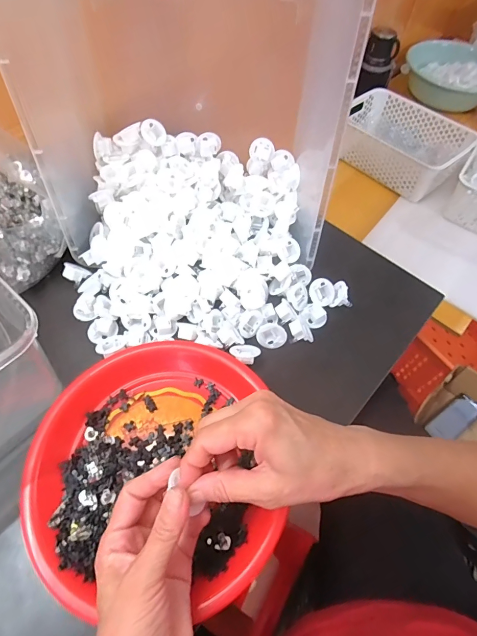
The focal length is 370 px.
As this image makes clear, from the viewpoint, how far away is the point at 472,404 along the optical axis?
767 mm

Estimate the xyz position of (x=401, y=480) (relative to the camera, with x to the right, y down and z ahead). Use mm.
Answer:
(112, 111, 259)

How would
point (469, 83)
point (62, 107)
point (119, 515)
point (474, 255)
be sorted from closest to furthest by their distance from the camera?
point (119, 515) → point (62, 107) → point (474, 255) → point (469, 83)

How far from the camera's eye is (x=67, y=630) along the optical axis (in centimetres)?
29.9

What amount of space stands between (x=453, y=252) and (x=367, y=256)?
517 millimetres

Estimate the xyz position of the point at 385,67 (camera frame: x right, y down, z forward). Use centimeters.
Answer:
(39.8, -67.6, 96.9)

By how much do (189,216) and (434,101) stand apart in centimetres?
111.9

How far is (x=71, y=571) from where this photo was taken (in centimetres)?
30.3

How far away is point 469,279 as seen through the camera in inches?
34.60

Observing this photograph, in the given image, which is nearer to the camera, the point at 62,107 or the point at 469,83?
the point at 62,107

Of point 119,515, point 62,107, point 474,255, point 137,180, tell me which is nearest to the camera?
point 119,515

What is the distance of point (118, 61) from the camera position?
43.0cm

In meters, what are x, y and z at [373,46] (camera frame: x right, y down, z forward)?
(0.353, -0.712, 0.939)

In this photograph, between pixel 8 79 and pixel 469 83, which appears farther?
pixel 469 83

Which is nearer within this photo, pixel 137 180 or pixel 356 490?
pixel 356 490

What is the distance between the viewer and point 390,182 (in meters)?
0.916

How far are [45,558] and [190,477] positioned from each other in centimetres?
15.1

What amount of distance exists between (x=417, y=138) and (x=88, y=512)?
1.101m

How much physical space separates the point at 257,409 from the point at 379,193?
84.8 centimetres

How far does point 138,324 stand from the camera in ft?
1.403

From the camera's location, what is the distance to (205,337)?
41.5 centimetres

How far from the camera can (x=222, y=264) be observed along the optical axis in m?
0.449

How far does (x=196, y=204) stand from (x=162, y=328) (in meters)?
0.174
